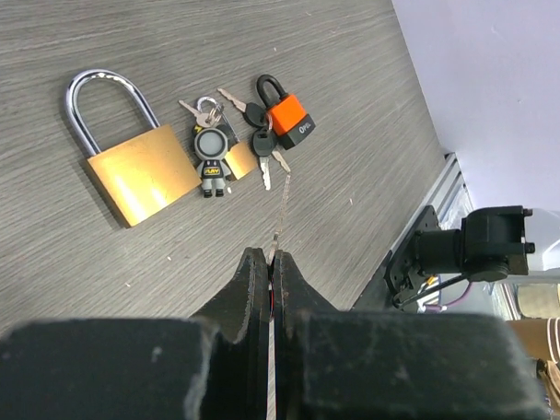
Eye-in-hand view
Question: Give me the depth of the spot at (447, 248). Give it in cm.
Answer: 48.8 centimetres

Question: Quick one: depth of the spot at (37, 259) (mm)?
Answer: 202 millimetres

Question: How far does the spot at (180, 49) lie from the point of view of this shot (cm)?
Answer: 29.5 centimetres

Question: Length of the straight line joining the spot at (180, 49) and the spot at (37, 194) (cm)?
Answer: 16.2 centimetres

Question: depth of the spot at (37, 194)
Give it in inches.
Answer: 8.1 inches

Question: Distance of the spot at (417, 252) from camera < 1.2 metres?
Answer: yes

